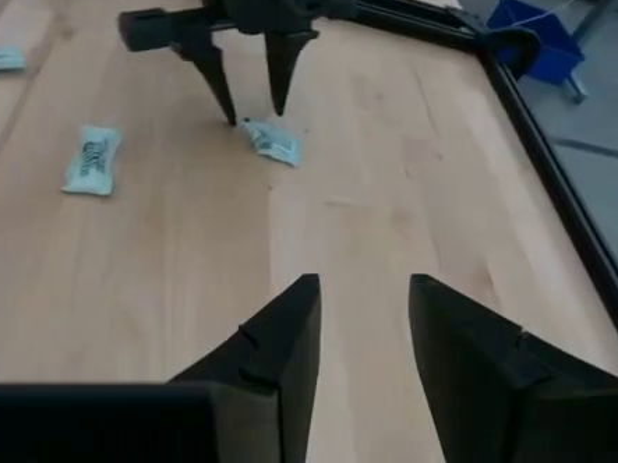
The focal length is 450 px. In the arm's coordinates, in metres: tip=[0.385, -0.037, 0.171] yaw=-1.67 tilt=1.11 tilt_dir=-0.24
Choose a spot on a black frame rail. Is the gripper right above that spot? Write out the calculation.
Black frame rail: at (568, 200)
Where the gripper would land: below the picture
Offset right in the picture ≈ 0.294 m
Offset up in the picture ≈ 0.256 m
Picture right, in the arm's axes = (cos(yaw), sin(yaw)) = (cos(-1.67), sin(-1.67)) = (-0.099, -0.995)
Picture up, in the arm's axes = (-sin(yaw), cos(yaw)) = (0.995, -0.099)
Move = offset right · picture right + offset up · picture up = 0.294 · (-0.099, -0.995) + 0.256 · (0.995, -0.099) = (0.226, -0.318) m
Target = tip + move = (0.385, -0.037) + (0.226, -0.318) = (0.611, -0.355) m
Distance to move = √(0.226² + (-0.318)²) = 0.390 m
Lined up (within 0.02 m)? 0.390 ≥ 0.02, so no
